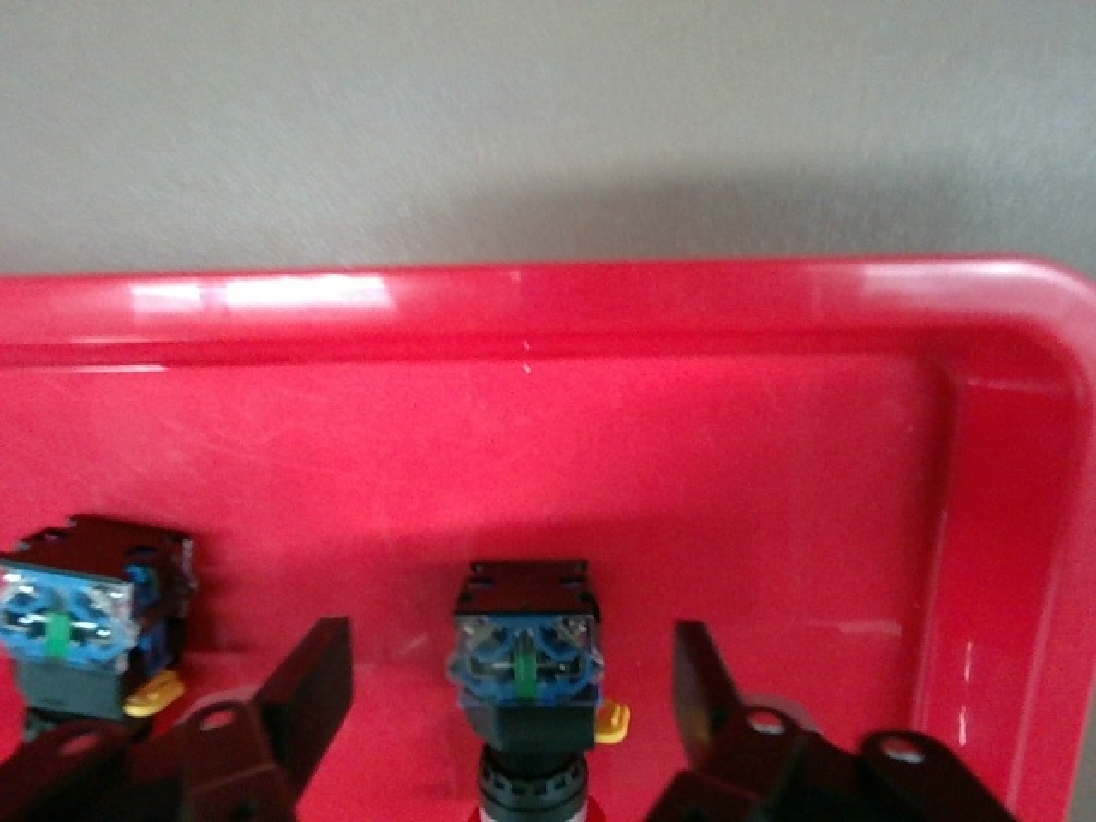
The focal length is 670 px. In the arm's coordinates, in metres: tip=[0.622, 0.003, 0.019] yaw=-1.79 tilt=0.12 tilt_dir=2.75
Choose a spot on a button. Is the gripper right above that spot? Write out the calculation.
Button: at (524, 643)
Where the gripper would land: (511, 669)
Error right in the image: about 0.003 m
Error up in the image: about 0.012 m
Image right, in the arm's axes = (cos(yaw), sin(yaw)) = (cos(-1.79), sin(-1.79)) = (-0.217, -0.976)
Image up, in the arm's axes = (-sin(yaw), cos(yaw)) = (0.976, -0.217)
Move = error right * image right + error up * image up = 0.003 * (-0.217, -0.976) + 0.012 * (0.976, -0.217) = (0.011, -0.006) m
New position = tip + move = (0.622, 0.003) + (0.011, -0.006) = (0.633, -0.003) m
Length of the move = sqrt(0.011^2 + (-0.006)^2) = 0.013 m
Lined up (within 0.02 m)? 0.013 < 0.02, so yes
